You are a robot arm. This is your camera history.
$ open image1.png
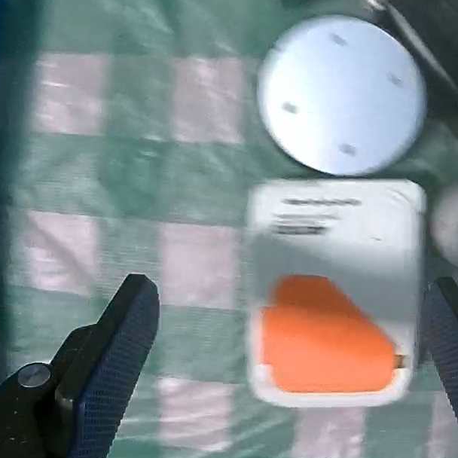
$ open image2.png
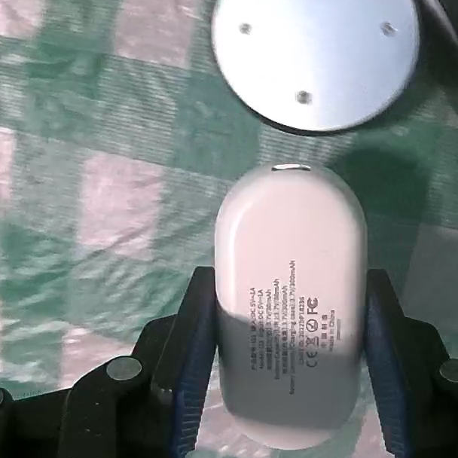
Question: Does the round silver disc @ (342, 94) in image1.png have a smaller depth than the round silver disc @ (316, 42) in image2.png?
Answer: no

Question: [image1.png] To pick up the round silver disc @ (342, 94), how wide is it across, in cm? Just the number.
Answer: 6.0

